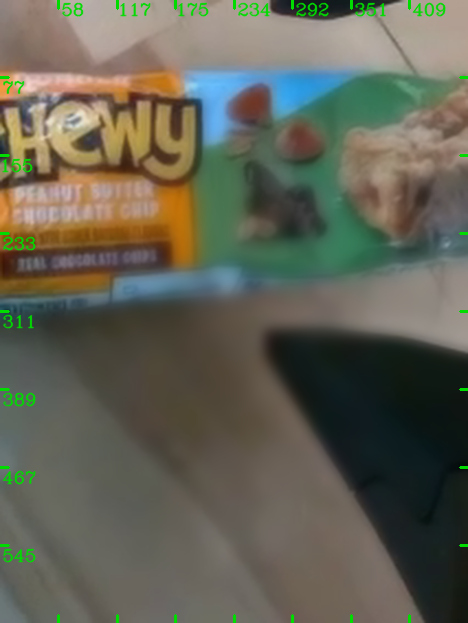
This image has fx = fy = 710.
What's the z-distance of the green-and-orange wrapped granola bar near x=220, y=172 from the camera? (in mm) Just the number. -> 102
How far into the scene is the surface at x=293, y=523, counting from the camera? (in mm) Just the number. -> 123
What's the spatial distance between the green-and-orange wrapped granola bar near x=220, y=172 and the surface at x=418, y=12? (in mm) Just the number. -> 60
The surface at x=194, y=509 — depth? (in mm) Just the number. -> 118
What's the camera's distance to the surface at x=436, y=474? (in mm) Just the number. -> 62
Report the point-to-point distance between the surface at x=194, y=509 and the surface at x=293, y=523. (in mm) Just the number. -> 17
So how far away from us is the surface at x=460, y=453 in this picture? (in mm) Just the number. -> 64
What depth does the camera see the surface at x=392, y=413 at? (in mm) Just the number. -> 72
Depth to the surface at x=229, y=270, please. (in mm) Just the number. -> 104
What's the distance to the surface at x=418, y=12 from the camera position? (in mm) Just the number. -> 132
